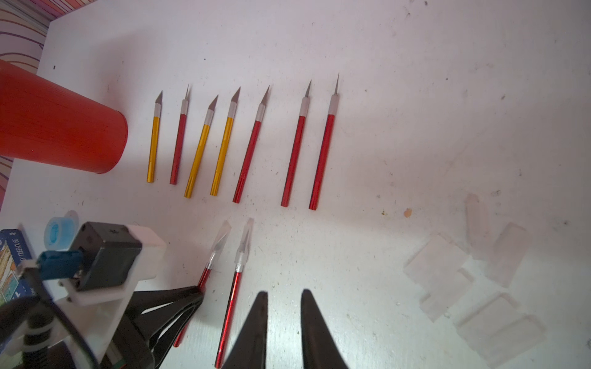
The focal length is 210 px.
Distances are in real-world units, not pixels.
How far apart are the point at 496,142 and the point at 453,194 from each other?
0.051 metres

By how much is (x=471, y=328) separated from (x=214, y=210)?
10.34 inches

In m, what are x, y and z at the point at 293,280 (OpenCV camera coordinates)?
(0.008, 0.092, 0.211)

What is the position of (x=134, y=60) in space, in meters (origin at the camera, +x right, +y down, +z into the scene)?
(-0.269, -0.206, 0.369)

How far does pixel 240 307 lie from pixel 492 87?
1.017 feet

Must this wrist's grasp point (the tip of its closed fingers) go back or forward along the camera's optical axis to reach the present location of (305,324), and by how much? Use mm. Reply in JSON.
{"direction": "back", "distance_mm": 19}

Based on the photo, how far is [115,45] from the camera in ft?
1.312

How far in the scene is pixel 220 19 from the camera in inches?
12.17

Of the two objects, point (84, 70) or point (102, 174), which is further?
point (84, 70)

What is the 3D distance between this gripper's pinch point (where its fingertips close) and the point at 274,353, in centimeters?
15.6

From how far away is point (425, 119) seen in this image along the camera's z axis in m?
0.192

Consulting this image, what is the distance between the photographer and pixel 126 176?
327 mm

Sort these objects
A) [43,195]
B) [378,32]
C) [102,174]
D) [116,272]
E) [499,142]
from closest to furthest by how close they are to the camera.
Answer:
[116,272] → [499,142] → [378,32] → [102,174] → [43,195]

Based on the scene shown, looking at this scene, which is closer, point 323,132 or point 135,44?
point 323,132

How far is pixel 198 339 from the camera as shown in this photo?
0.238m

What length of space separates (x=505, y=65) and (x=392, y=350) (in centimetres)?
24.7

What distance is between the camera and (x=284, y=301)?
8.32 inches

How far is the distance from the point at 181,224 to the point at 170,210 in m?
0.027

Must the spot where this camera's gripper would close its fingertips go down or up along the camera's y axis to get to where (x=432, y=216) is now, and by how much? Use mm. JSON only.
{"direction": "up", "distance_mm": 25}

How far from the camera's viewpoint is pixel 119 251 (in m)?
0.133

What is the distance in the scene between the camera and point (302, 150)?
0.230 meters

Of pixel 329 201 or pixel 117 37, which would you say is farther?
pixel 117 37

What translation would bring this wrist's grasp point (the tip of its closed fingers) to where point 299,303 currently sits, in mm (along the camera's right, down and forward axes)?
(14, 61, 110)

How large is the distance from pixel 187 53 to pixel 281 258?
0.318 metres

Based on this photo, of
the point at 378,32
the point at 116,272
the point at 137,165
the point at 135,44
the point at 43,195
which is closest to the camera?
the point at 116,272

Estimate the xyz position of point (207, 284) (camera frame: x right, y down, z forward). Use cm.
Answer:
(-9.2, 11.2, 24.6)

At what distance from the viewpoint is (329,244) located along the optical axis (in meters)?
0.205
